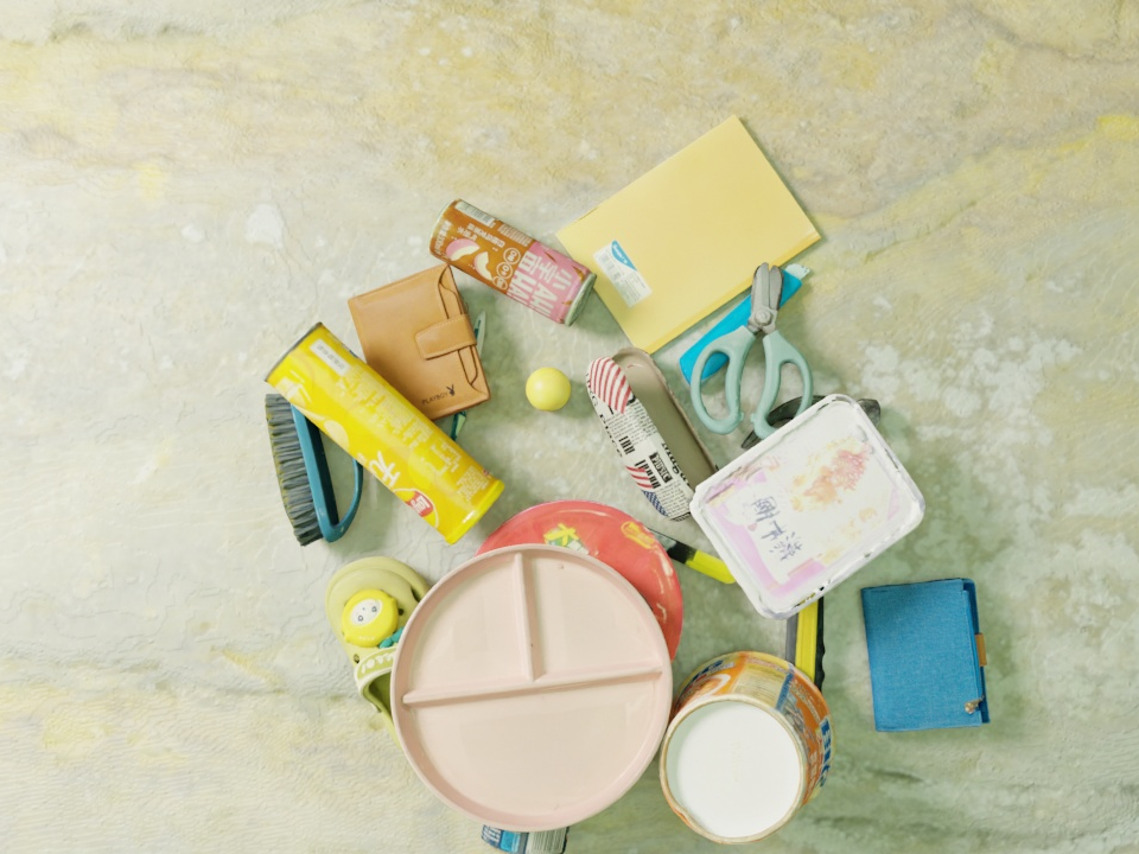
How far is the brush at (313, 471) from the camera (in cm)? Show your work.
Edges: (272, 393), (307, 545)
Actual span parallel to the image plane: about 13.8 cm
Apparent span = sqrt((307 - 272)^2 + (545 - 393)^2) = 156 px
Focal length: about 1090 px
Depth = focal length * actual span / apparent span = 1090 * 13.8 / 156 = 96.4 cm
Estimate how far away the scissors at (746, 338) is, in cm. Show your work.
Edges: (760, 265), (760, 439)
Actual span parallel to the image plane: about 15.9 cm
Apparent span = 439 - 265 = 174 px
Depth = focal length * actual span / apparent span = 1090 * 15.9 / 174 = 99.6 cm
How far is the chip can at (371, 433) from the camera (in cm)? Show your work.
Edges: (289, 351), (482, 517)
Actual span parallel to the image plane: about 21.8 cm
Apparent span = sqrt((482 - 289)^2 + (517 - 351)^2) = 255 px
Depth = focal length * actual span / apparent span = 1090 * 21.8 / 255 = 93.2 cm
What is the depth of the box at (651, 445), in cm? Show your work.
Edges: (599, 358), (688, 517)
Actual span parallel to the image plane: about 16.1 cm
Apparent span = sqrt((688 - 599)^2 + (517 - 358)^2) = 182 px
Depth = focal length * actual span / apparent span = 1090 * 16.1 / 182 = 96.4 cm
